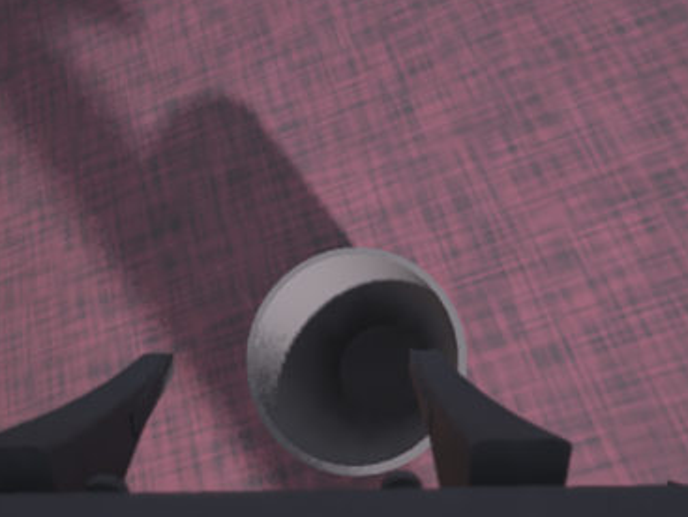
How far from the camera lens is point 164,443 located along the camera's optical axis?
304 millimetres

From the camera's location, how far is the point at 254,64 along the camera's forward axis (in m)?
0.376

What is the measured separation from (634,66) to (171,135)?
0.329 metres

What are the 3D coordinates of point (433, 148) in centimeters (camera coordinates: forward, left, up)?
(32.4, -6.0, 7.4)

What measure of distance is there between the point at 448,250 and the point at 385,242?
41mm

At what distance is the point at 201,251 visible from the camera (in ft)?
1.108

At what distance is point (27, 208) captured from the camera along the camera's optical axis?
14.99 inches

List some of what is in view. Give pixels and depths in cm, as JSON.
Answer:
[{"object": "cup", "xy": [349, 358], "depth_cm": 29.2}]

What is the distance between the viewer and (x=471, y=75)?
33.4cm

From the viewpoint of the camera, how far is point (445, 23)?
35.1cm

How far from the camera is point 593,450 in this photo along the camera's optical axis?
0.257 meters

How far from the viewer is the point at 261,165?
34.8cm

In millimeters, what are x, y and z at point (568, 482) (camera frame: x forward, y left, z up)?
(255, -118, -118)
